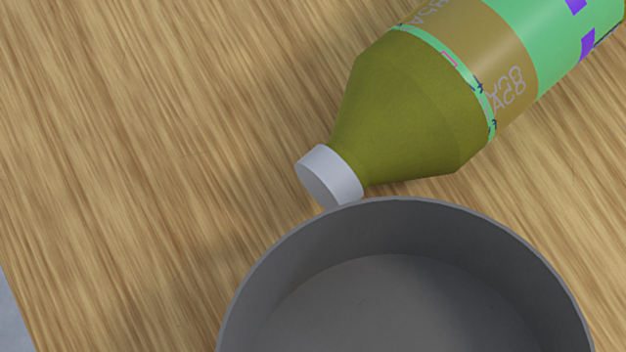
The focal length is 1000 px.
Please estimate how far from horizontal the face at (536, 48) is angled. Roughly 44°
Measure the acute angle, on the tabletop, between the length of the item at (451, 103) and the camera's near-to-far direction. Roughly 51°
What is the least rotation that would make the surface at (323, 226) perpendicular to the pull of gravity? Roughly 88°
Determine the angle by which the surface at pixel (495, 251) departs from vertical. Roughly 4°
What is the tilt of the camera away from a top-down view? Roughly 24°
